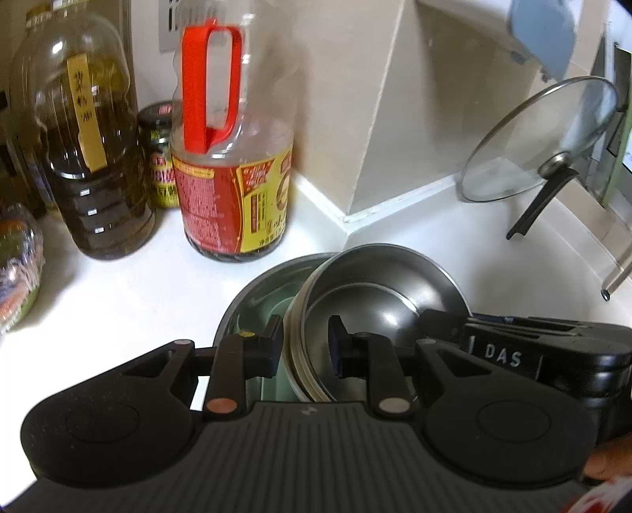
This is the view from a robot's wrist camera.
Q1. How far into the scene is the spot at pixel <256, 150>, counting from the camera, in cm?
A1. around 21.5 cm

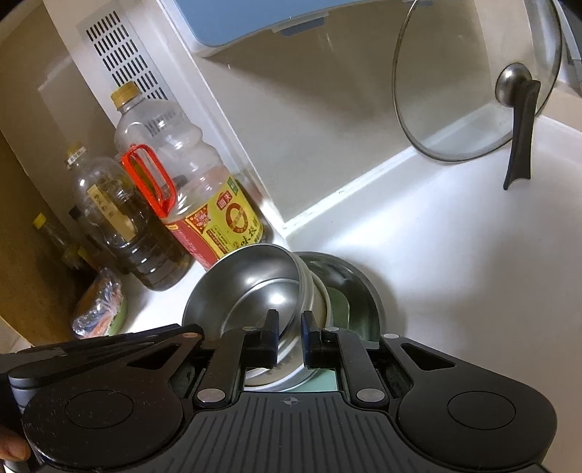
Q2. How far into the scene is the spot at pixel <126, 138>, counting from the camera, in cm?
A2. around 25.7 cm

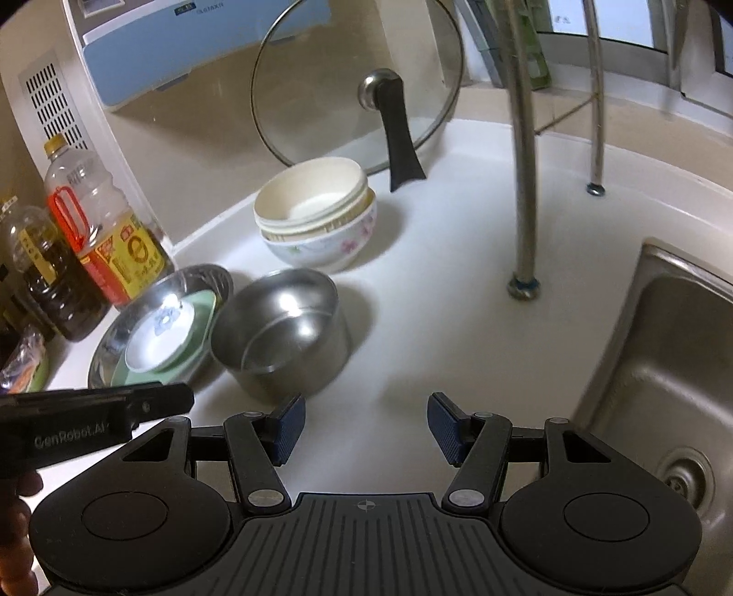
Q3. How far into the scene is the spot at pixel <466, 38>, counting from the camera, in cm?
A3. around 39.8 cm

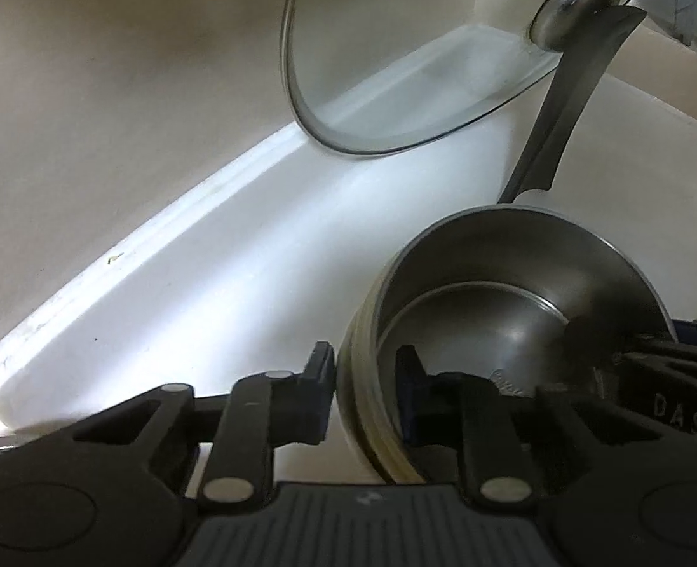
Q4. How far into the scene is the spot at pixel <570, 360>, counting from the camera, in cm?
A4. around 18.2 cm

